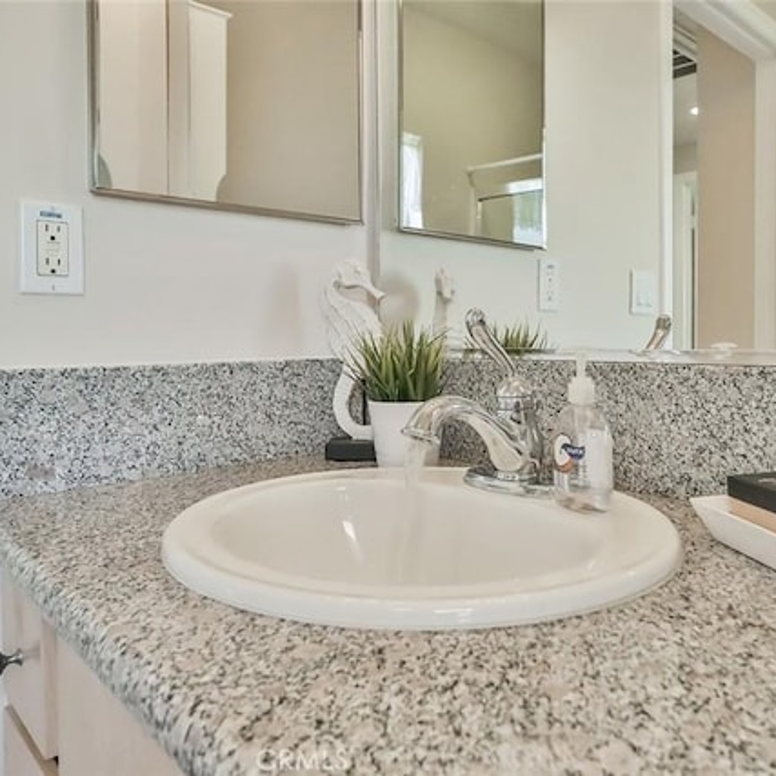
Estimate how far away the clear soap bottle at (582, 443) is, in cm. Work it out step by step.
Edges: (582, 358), (582, 510)
True size ≈ 16.6 cm
Size in pixels = 510 - 358 = 152 px
Focal length ≈ 690 px
Distance from the camera = focal length × true size / size in pixels = 690 × 16.6 / 152 = 75.4 cm
